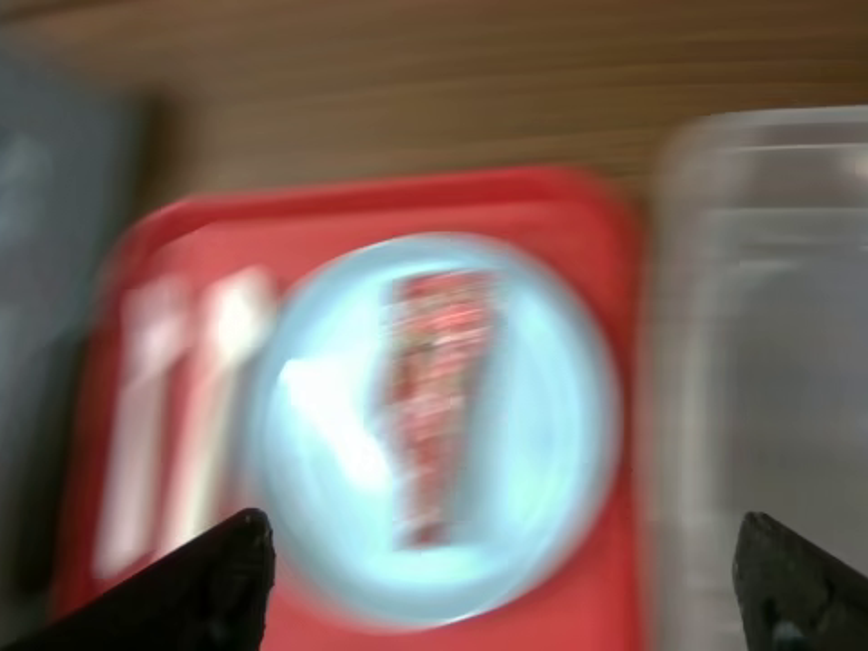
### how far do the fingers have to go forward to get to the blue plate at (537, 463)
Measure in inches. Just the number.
6

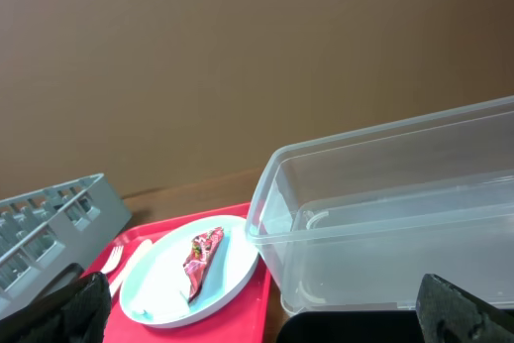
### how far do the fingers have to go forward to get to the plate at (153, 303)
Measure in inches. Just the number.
8

